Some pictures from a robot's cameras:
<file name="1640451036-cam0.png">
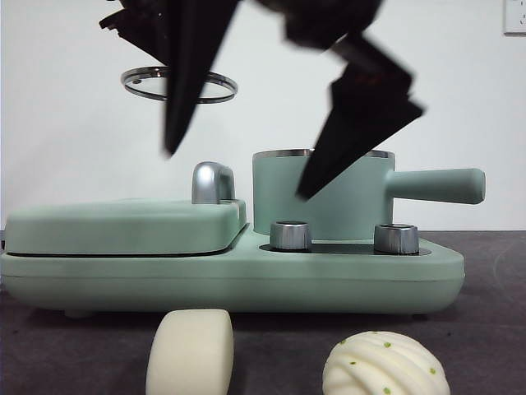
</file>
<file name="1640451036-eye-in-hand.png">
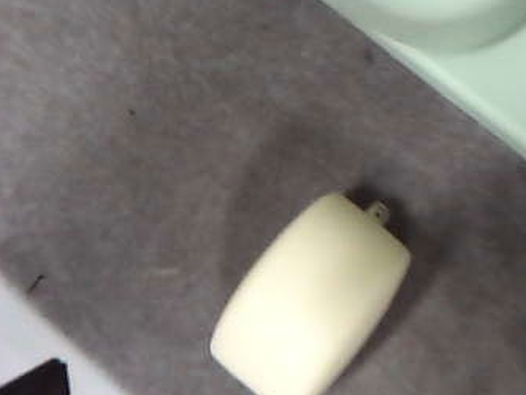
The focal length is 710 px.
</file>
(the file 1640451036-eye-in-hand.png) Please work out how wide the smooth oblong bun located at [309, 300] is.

That'd be about 3.7 centimetres.

